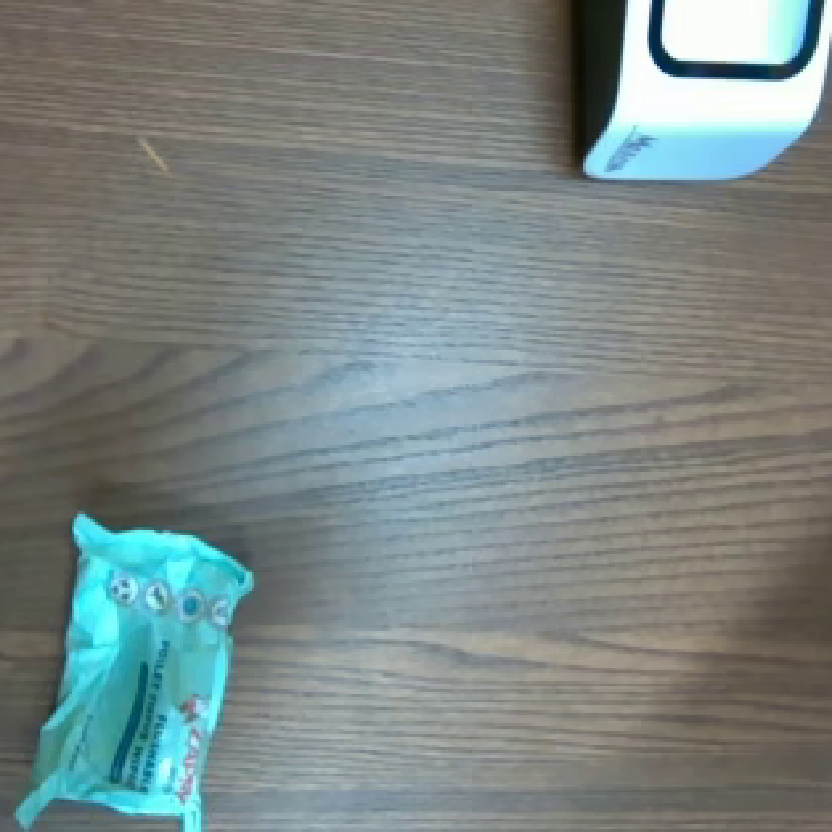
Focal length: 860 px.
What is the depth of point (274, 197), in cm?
37.9
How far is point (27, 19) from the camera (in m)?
0.363
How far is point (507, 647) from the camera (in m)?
0.395
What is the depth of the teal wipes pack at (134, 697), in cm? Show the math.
Actual size ≈ 11.0 cm
Edges: (112, 807), (167, 535)
Apparent size = √((167 − 112)² + (807 − 535)²) = 278 px
Distance = focal length × actual size ÷ apparent size = 860 × 11.0 ÷ 278 = 34.0 cm
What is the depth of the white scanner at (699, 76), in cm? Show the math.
Actual size ≈ 9.8 cm
Edges: (581, 76), (825, 76)
Apparent size = 825 − 581 = 244 px
Distance = focal length × actual size ÷ apparent size = 860 × 9.8 ÷ 244 = 34.5 cm
